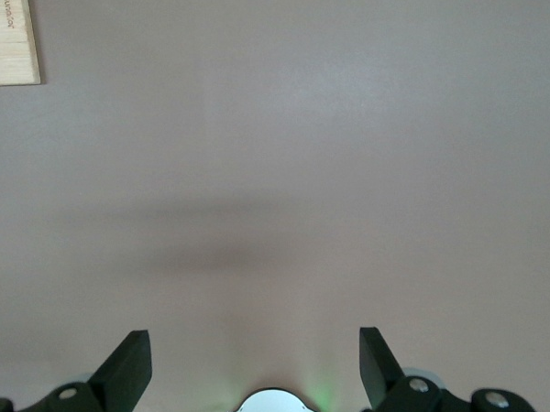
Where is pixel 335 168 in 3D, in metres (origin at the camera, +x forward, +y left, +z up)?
(0.623, -0.107, 0.067)

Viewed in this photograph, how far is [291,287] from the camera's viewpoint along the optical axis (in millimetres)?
669

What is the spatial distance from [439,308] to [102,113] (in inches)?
28.00

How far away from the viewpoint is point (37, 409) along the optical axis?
10.4 cm

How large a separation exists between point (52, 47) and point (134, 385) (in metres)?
0.655

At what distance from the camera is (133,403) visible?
0.436ft

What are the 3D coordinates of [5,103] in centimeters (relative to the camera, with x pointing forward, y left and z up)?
(61.5, 46.8, 17.7)

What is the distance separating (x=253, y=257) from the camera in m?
0.659

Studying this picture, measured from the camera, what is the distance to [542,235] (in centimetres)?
63.7

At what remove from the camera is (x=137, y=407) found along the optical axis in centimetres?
73.1

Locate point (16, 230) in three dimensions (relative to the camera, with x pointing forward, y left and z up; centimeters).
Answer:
(65.9, 48.0, -4.5)

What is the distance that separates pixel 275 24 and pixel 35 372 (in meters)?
0.813

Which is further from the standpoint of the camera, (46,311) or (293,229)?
(46,311)

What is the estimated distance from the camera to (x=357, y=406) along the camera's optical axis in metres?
0.717

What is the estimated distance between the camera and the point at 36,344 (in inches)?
27.80

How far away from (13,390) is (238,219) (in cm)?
59.4

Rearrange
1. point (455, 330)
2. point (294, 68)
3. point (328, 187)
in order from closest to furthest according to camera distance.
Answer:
point (294, 68) → point (328, 187) → point (455, 330)

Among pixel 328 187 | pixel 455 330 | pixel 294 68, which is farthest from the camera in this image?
pixel 455 330

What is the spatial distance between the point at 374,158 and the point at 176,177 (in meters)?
0.351

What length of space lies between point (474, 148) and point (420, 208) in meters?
0.137

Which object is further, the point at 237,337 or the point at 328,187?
the point at 237,337

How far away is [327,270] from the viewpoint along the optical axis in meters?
0.661
